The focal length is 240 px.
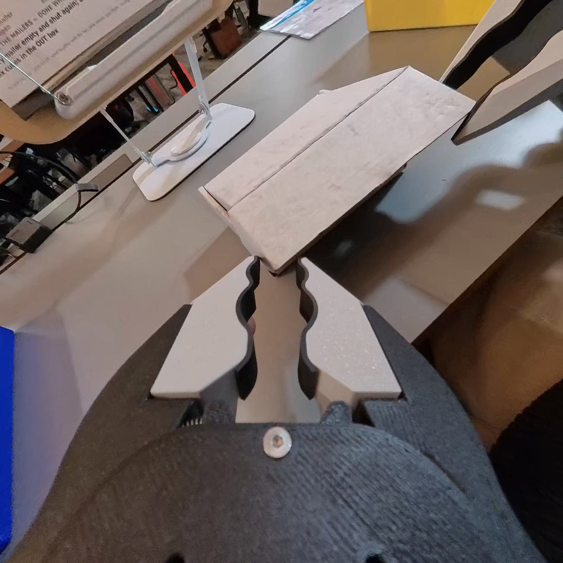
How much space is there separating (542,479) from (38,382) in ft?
1.380

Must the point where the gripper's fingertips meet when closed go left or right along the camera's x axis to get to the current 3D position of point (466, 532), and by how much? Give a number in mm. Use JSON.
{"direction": "right", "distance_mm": 31}

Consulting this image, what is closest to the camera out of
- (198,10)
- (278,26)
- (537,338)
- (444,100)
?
(444,100)

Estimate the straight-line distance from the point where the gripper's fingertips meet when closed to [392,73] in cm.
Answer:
14.3

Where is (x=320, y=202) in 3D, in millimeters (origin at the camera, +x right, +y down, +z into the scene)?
(22, -45, 135)

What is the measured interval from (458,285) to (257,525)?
0.543ft

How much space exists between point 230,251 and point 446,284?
7.43 inches

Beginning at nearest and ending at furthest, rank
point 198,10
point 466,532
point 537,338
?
point 466,532
point 537,338
point 198,10

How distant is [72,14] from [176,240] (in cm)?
23.4

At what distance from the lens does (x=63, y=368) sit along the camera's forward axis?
25.5 centimetres

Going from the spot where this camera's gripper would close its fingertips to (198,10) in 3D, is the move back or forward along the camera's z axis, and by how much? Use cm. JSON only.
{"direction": "forward", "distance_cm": 11.4}

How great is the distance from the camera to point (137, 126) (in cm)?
317.3

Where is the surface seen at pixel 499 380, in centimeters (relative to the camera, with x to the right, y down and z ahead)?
(16.4, 7.5, 17.8)

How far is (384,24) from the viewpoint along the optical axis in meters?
0.352

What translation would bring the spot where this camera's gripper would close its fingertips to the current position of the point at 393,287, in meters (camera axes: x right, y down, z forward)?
(0.078, 0.019, 0.013)

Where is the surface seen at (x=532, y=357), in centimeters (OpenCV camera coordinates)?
(18.6, 5.7, 17.6)

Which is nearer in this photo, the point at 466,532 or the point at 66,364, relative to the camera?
the point at 466,532

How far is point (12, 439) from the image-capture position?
0.230 metres

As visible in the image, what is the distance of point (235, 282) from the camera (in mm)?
107

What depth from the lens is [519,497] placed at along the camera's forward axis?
12.0 cm

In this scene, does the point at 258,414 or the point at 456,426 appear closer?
the point at 456,426

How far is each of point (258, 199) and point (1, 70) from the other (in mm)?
314

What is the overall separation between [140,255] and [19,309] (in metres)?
0.234

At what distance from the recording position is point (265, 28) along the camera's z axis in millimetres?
609

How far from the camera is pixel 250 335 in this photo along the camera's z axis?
0.265ft

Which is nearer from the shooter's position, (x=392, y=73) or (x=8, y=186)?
(x=392, y=73)

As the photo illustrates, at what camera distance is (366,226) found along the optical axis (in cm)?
19.9
